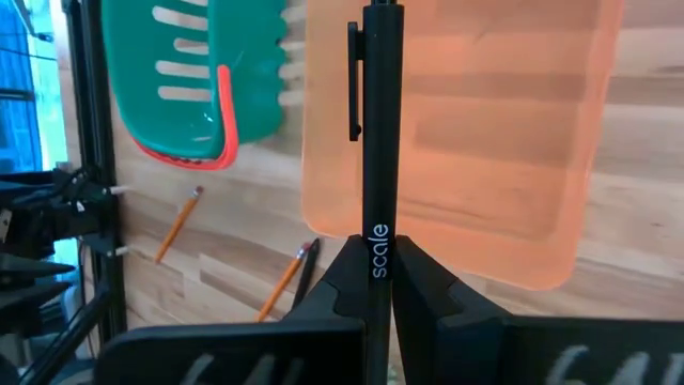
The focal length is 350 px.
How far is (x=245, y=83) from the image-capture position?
0.285 m

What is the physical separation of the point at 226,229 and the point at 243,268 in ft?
0.180

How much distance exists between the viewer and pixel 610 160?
22.4 centimetres

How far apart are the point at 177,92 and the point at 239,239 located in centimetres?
18.3

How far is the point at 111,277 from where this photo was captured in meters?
0.598

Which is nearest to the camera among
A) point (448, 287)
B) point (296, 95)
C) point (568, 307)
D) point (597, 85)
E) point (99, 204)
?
point (448, 287)

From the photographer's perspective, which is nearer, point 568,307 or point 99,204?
point 568,307

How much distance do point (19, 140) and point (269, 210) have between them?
306.5 centimetres

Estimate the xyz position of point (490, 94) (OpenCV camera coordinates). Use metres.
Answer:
(0.104, -0.072, 0.253)

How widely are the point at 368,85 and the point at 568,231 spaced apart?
0.725 ft

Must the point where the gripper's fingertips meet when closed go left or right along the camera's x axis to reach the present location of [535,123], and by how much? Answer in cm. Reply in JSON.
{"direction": "right", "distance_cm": 12.1}

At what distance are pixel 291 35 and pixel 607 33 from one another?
25.5 cm

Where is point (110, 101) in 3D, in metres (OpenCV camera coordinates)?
(-0.379, -0.147, 0.544)

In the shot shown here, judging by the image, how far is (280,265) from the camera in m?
0.397

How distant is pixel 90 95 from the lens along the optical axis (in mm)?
544

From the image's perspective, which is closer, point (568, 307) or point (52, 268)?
point (568, 307)

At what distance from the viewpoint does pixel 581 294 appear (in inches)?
9.60

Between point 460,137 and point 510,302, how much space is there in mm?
135

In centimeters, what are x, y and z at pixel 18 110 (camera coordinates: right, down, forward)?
(-234.2, -58.6, 242.7)

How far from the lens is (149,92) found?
0.360 m

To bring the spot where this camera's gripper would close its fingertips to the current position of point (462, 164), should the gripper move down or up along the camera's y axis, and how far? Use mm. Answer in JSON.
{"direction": "up", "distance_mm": 41}

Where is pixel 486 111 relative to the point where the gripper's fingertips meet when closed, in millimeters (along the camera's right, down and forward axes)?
(92, -79, 147)

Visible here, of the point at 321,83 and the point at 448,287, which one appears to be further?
the point at 321,83

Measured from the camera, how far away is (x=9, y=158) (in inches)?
94.23

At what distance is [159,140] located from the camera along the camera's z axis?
13.33 inches

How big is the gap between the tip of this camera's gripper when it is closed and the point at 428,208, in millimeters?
189

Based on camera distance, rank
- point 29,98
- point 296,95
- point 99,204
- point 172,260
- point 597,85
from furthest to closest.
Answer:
point 29,98, point 99,204, point 172,260, point 296,95, point 597,85
